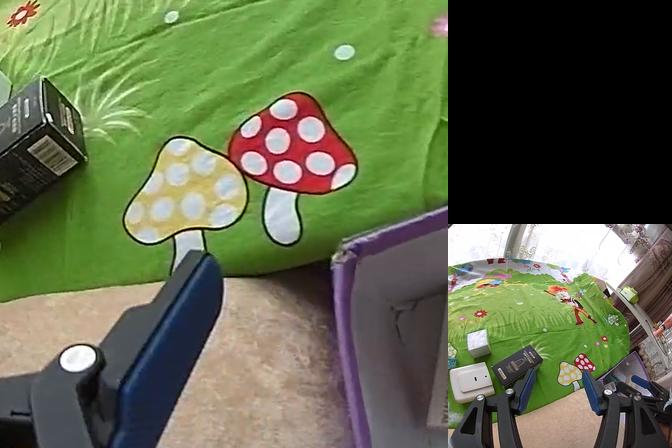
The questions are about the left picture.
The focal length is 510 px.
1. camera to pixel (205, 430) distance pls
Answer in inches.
6.0 in
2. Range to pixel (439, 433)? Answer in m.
0.234 m
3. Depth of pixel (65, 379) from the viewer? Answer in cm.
8.3 cm
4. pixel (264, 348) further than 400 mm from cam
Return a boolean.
false
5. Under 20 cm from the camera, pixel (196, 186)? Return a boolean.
false
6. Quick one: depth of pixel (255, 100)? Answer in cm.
24.2 cm
